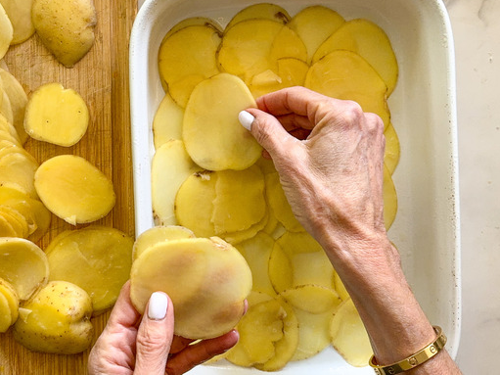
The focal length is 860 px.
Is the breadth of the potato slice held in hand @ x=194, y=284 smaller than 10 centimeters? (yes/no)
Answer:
yes
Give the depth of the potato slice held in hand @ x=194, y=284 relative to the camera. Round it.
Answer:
51 centimeters
